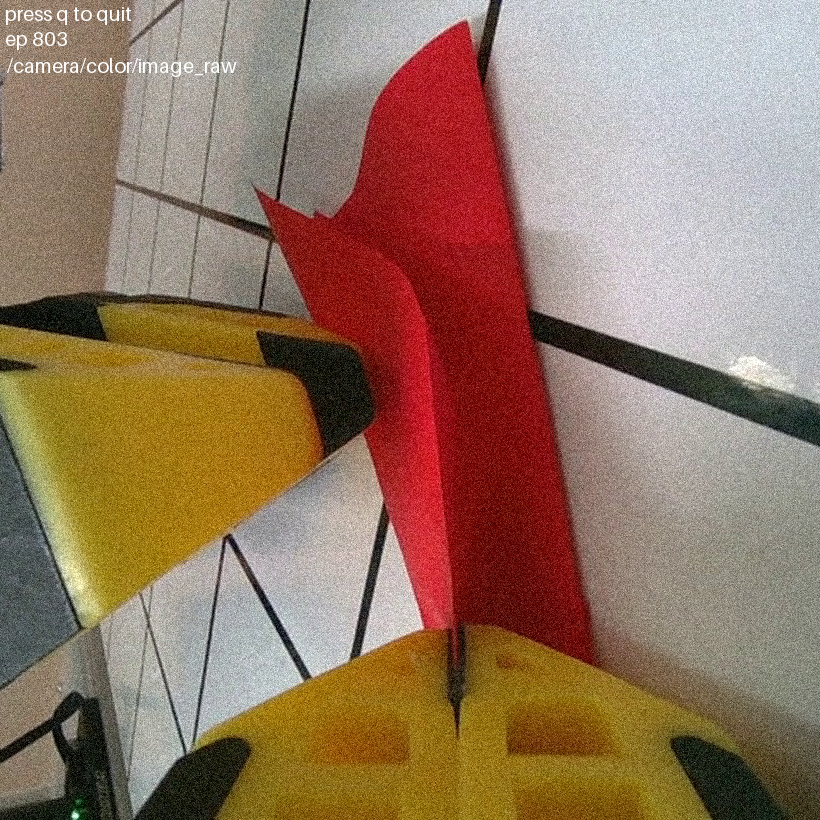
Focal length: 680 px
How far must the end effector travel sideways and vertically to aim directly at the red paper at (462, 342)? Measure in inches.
Right 0.0 inches, then up 1.3 inches.

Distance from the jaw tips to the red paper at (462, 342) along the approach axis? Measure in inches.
1.4 inches.

